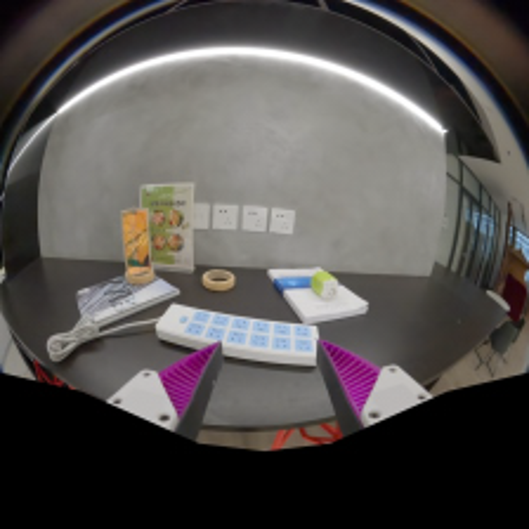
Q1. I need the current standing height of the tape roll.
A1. Its top is 1.1 inches up.

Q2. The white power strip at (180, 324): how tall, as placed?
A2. I'd say 1.5 inches.

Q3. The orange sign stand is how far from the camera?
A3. Looks like 19.8 inches.

